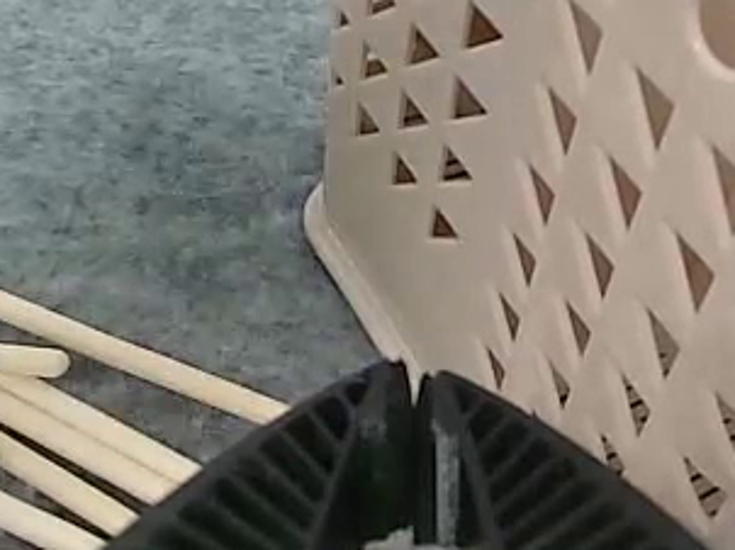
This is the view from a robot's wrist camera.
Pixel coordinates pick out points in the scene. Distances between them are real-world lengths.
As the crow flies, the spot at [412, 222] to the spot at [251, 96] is 0.096m.
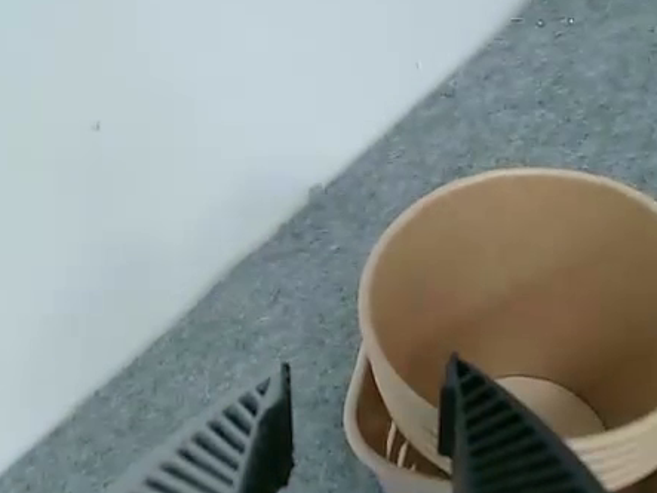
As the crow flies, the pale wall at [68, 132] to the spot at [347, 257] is 0.163m.
